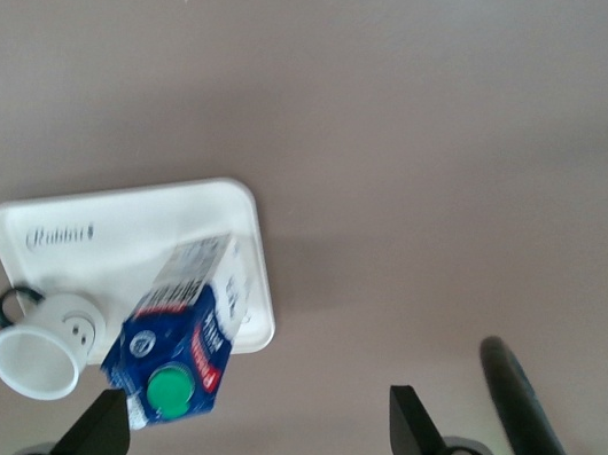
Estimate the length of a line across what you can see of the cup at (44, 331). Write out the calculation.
Real span ≈ 11.6 cm
Edges: (34, 397), (51, 294)
Span in the image = √((51 - 34)² + (397 - 294)²) = 104 px
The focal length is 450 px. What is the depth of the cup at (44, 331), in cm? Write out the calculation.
Depth = focal length × real span / span in the image = 450 × 11.6 / 104 = 50.2 cm
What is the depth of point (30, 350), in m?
0.505
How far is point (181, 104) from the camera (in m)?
0.453
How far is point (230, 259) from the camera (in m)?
0.472
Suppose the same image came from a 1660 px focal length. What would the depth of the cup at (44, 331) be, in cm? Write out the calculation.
Depth = focal length × real span / span in the image = 1660 × 11.6 / 104 = 185.2 cm
